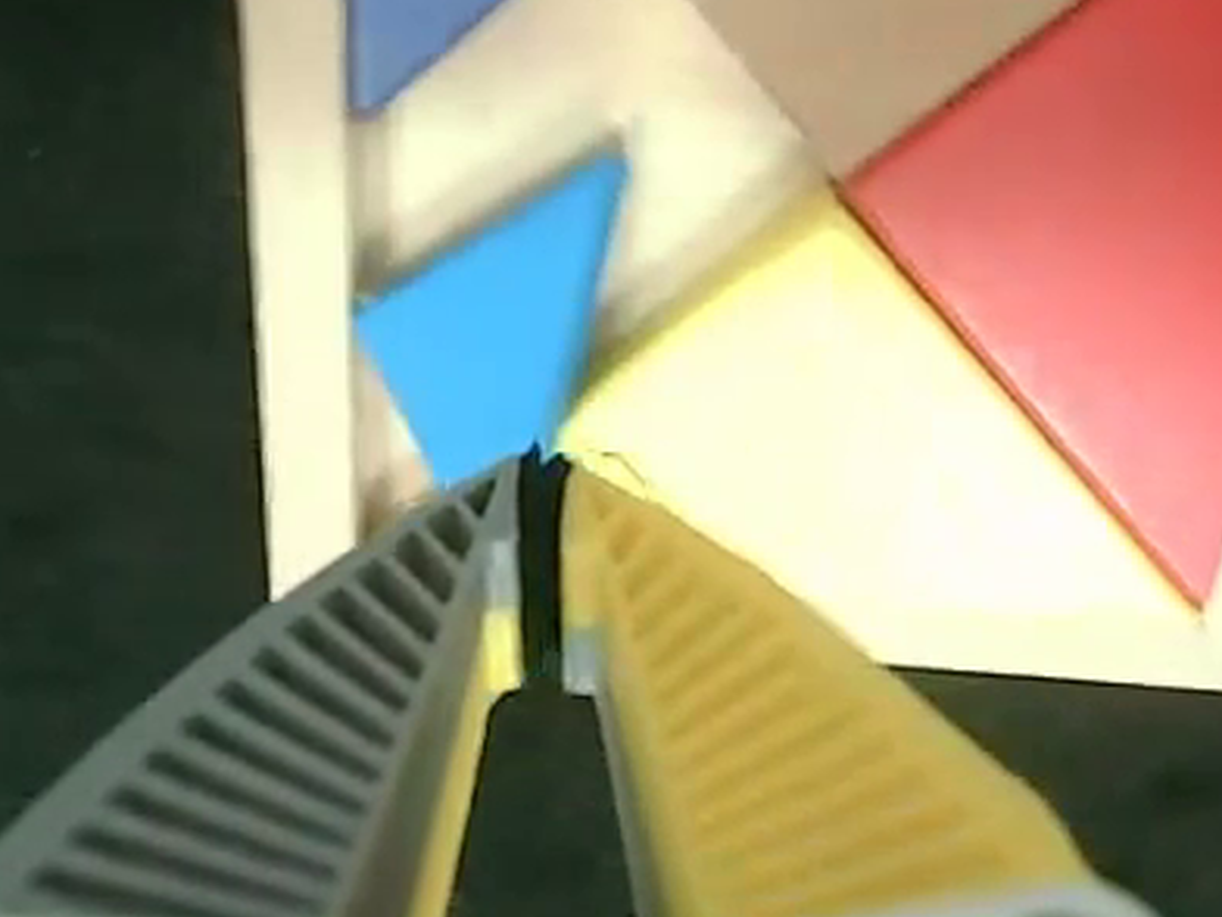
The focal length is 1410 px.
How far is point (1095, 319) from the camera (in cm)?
15.6
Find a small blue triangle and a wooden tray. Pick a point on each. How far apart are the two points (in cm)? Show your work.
Small blue triangle: at (494, 319), depth ≈ 15.5 cm
Wooden tray: at (291, 179), depth ≈ 15.0 cm
Offset across the image ≈ 2.6 cm
Depth offset = 15.5 − 15.0 = 0.5 cm
Distance = √(offset across the image² + depth offset²) = √(2.6² + 0.5²) = 2.6 cm
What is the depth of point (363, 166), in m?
0.155
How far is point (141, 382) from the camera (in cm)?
17.2
